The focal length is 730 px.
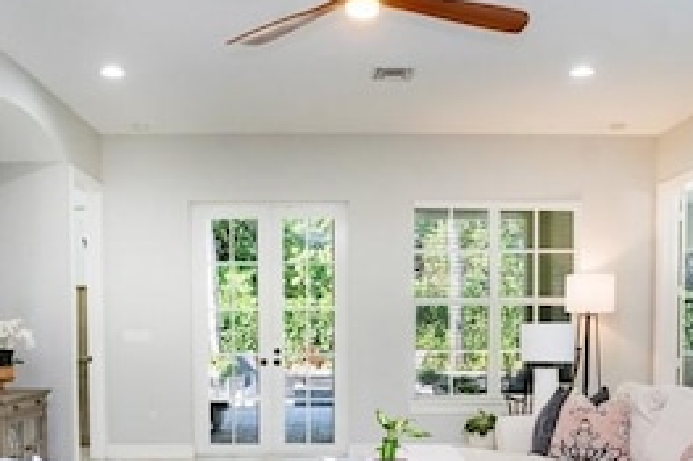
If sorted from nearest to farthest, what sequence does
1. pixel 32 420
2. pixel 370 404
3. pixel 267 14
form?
pixel 267 14 < pixel 32 420 < pixel 370 404

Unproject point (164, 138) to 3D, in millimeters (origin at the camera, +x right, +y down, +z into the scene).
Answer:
(-1579, -740, 6592)

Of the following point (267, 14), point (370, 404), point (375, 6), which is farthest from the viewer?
point (370, 404)

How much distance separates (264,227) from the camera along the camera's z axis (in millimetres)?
6571

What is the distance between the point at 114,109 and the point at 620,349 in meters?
4.72

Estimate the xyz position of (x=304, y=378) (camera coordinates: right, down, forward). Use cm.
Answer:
(-38, 135, 645)

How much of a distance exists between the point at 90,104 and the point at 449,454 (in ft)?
12.1

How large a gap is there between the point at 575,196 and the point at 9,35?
15.2ft

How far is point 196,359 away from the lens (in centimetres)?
637

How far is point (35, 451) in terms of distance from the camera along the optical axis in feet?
16.1

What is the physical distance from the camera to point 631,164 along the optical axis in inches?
265

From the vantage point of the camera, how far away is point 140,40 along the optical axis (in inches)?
177

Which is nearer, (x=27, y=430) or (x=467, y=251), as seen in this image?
(x=27, y=430)

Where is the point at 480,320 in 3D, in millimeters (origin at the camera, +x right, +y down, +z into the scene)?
(1204, 841, 6563)

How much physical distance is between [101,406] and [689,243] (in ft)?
17.0

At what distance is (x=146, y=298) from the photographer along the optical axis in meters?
6.41

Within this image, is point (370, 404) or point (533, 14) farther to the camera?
point (370, 404)

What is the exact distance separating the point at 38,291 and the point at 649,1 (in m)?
4.44

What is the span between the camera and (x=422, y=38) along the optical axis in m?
4.47

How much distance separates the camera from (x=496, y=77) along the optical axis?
5.18m

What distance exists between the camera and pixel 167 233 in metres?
6.49

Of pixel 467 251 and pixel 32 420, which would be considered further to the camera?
pixel 467 251

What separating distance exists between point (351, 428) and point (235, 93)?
2949 mm
